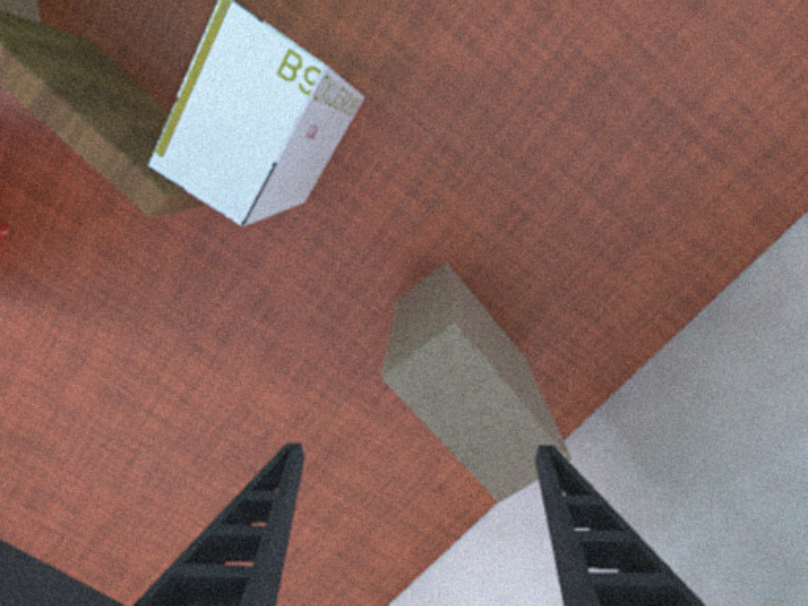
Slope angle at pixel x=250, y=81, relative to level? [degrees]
0°.
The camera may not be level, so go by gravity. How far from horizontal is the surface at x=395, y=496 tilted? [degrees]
0°.
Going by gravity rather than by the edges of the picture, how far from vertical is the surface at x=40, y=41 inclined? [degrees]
0°.
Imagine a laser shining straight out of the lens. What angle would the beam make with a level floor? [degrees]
71°.
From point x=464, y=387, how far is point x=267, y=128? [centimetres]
10.0 centimetres.
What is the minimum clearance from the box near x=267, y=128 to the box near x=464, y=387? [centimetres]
6.5 centimetres.
